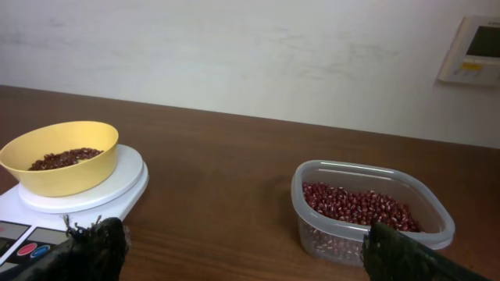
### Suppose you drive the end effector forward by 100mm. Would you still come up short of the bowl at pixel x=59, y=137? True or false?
True

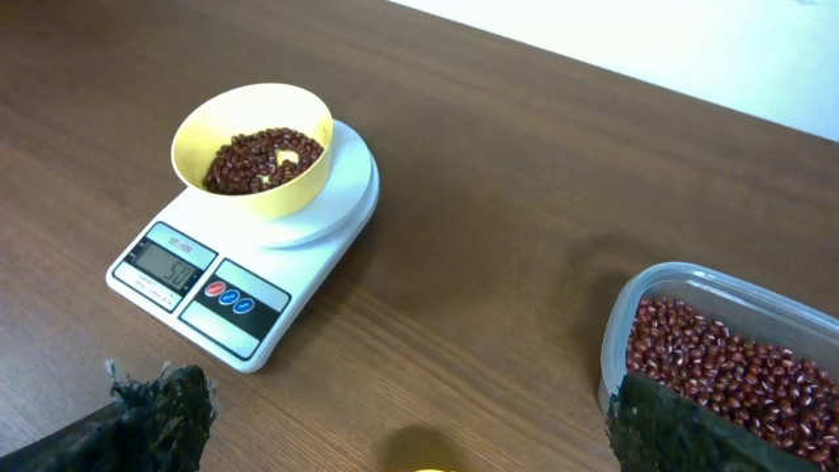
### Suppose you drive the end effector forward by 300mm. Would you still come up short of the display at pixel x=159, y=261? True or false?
False

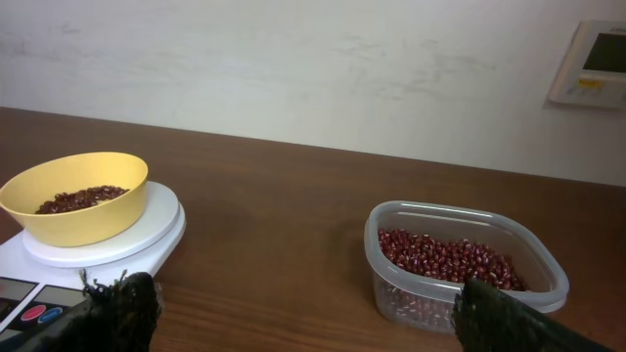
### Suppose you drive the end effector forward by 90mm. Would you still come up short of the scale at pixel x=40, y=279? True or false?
True

